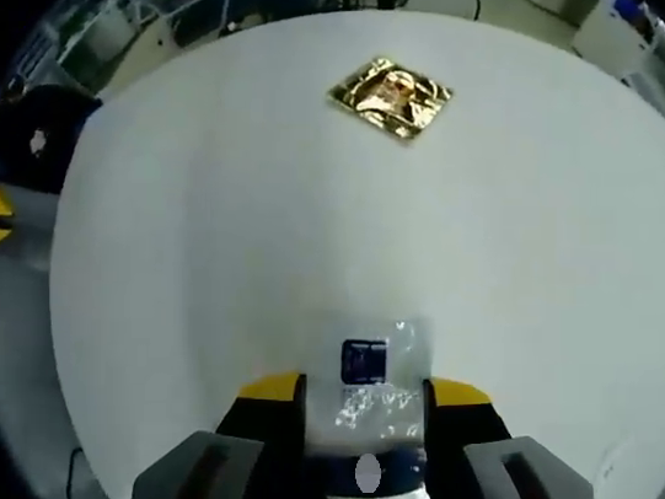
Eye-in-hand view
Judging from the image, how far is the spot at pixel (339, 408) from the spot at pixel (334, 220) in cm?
roughly 9.6 cm

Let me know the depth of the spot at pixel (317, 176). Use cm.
roughly 13.7 cm

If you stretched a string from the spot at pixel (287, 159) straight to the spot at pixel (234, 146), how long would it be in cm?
roughly 3.9 cm

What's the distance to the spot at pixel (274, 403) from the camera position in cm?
roughly 8.0 cm

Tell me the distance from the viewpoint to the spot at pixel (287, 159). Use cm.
roughly 14.2 cm

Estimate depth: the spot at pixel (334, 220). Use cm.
roughly 13.2 cm

